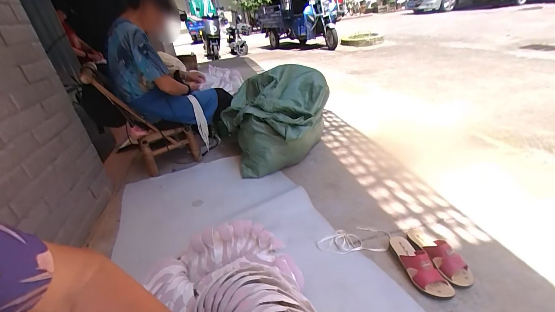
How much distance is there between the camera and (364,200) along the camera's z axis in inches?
45.80

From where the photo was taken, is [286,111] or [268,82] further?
[268,82]

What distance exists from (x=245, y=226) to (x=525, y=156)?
1483mm

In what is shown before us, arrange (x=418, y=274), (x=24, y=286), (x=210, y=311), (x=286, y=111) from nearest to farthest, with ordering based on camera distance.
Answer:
(x=24, y=286) → (x=210, y=311) → (x=418, y=274) → (x=286, y=111)

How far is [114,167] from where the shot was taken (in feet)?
5.501

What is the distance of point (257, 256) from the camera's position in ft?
2.591

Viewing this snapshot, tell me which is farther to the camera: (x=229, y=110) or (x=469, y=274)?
(x=229, y=110)

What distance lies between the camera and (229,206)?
1.260 meters

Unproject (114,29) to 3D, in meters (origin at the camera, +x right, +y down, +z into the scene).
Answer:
(-0.674, -0.523, 1.126)

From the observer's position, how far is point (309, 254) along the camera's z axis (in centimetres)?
92.4

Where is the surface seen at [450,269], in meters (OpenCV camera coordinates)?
(0.513, 0.335, 0.809)

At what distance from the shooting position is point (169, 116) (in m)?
1.333

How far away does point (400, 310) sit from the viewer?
28.43 inches

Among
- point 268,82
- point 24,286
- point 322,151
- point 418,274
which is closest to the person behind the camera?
point 24,286

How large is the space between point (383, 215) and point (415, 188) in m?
0.276

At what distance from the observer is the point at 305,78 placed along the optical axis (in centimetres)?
145.8

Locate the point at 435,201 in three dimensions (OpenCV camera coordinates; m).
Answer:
(0.652, 0.187, 1.130)

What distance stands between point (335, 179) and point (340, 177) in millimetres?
28

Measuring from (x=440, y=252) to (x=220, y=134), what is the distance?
1347 millimetres

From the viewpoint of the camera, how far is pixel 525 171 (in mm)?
1352

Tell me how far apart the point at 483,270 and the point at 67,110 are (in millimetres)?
1601

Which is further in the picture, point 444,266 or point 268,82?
point 268,82

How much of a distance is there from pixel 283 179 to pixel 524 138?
139.5cm
